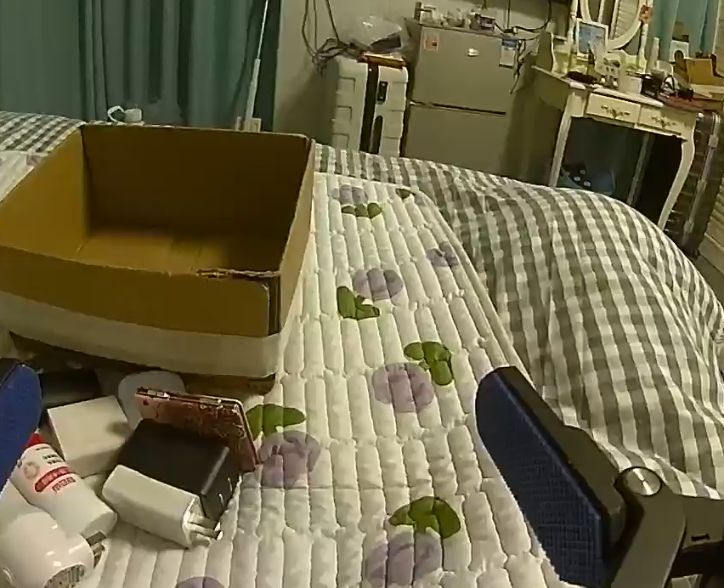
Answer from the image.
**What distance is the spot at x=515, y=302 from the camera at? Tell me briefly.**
The spot at x=515, y=302 sits 39.6cm from the camera.

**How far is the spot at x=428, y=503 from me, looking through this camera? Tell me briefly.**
The camera is separated from the spot at x=428, y=503 by 28.1cm.

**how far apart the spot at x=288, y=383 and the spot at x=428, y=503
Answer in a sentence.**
The Euclidean distance from the spot at x=288, y=383 to the spot at x=428, y=503 measures 13.6cm.

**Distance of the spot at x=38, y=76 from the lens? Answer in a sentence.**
The spot at x=38, y=76 has a depth from the camera of 157.2cm.

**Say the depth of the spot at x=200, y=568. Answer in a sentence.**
Relative to the camera, the spot at x=200, y=568 sits at a depth of 24.7cm.

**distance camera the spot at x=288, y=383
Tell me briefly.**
The spot at x=288, y=383 is at a depth of 36.4cm.

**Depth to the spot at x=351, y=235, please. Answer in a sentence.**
Judging by eye, the spot at x=351, y=235 is 51.0cm from the camera.

